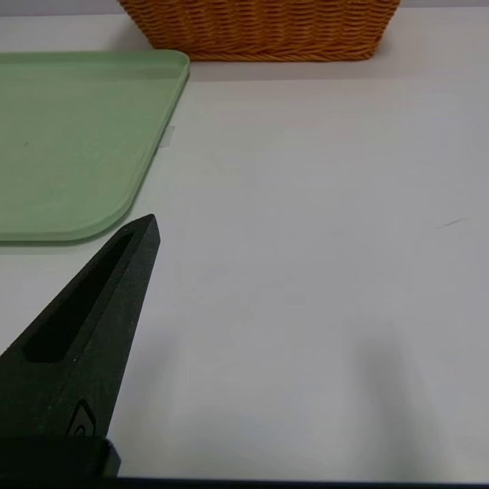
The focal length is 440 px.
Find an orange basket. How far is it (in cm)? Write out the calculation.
Location: (216, 29)
Opposite edges: (141, 30), (384, 30)
Apparent size = 384 − 141 = 243 px
Real size ≈ 23.2 cm
Distance = focal length × real size ÷ apparent size = 440 × 23.2 ÷ 243 = 42.0 cm
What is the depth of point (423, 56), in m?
0.44
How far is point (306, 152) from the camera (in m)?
0.32
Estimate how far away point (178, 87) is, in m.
0.38
